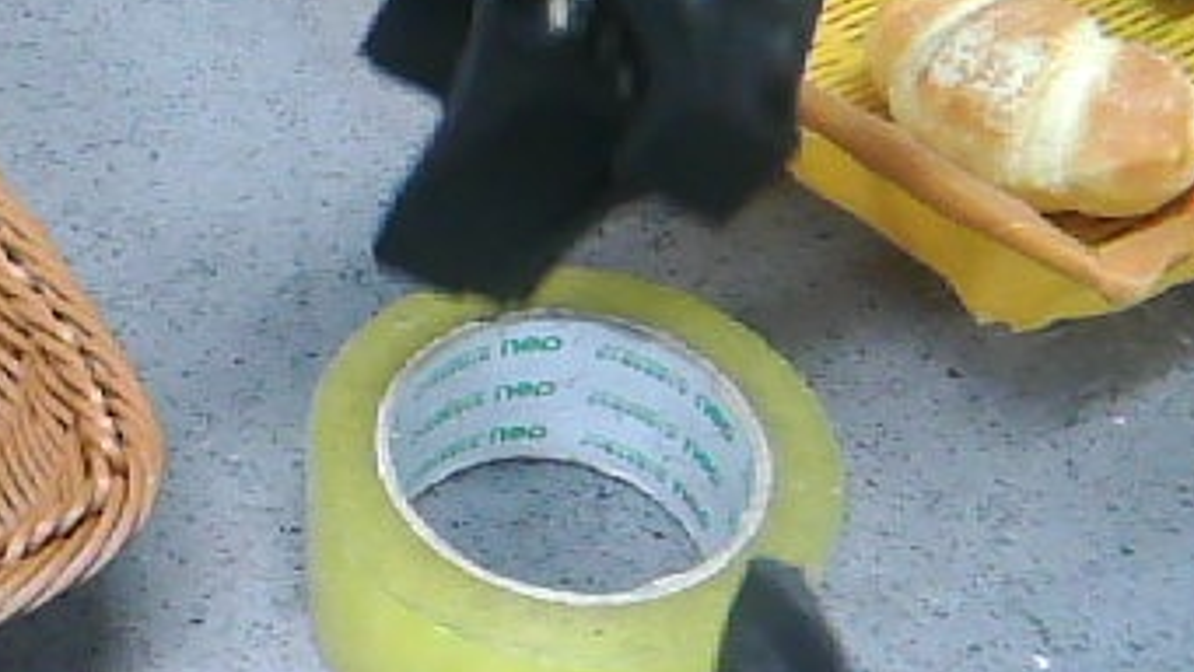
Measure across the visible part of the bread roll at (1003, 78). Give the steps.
True size ≈ 9.1 cm
Edge pixels: (879, 11), (1193, 181)
Size in pixels = √((1193 − 879)² + (181 − 11)²) = 357 px
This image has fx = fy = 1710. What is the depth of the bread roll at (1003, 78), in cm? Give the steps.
Depth = focal length × true size / size in pixels = 1710 × 9.1 / 357 = 43.6 cm
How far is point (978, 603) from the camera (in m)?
0.388
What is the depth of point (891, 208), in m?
0.416
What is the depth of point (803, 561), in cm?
33.6
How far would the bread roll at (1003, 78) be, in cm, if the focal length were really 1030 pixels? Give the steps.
Depth = focal length × true size / size in pixels = 1030 × 9.1 / 357 = 26.3 cm
